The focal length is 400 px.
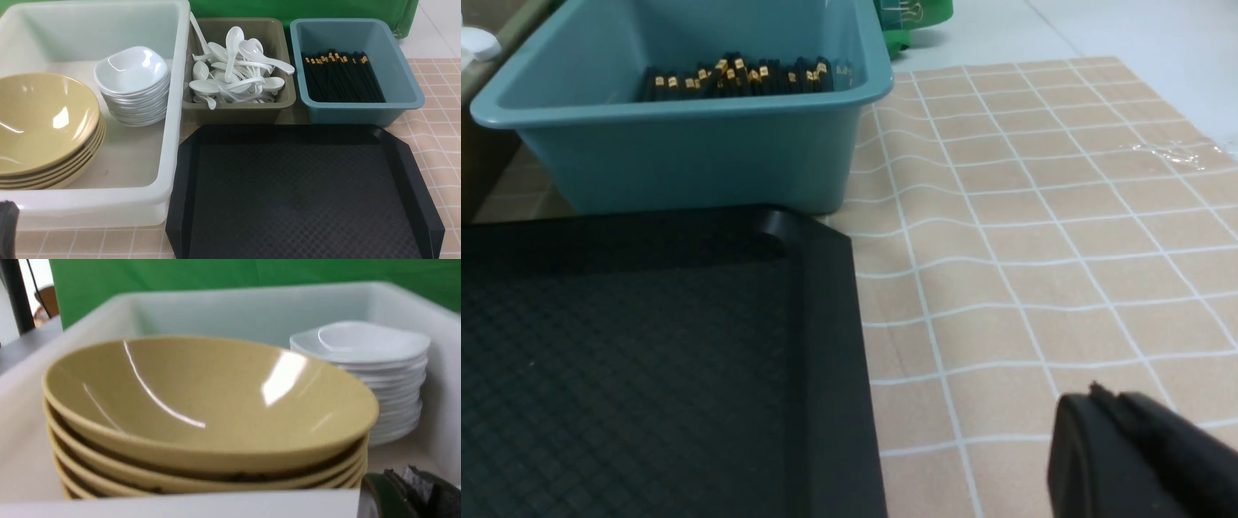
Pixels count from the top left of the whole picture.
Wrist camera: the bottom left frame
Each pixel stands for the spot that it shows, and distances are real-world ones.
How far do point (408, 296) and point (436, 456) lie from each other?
0.211 meters

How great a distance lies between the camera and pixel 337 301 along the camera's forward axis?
1.923 ft

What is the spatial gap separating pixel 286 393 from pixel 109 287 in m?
0.411

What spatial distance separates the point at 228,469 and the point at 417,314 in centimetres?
36.0

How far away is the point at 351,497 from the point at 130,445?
104 millimetres

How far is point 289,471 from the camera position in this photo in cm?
20.5

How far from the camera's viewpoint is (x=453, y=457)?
373mm

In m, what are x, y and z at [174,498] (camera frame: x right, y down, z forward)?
(-0.022, 0.044, 0.161)

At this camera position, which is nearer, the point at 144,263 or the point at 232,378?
the point at 232,378

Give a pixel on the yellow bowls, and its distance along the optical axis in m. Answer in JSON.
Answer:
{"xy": [205, 412], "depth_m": 0.362}

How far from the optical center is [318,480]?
21.0cm

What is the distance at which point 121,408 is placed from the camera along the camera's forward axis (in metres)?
0.321

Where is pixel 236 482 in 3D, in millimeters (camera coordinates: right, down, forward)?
(3, 48, 201)

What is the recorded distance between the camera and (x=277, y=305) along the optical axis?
1.942 ft

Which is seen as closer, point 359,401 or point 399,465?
point 359,401

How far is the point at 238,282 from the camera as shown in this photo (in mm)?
630

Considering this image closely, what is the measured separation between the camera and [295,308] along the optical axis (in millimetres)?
593

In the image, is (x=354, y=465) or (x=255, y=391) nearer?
(x=354, y=465)
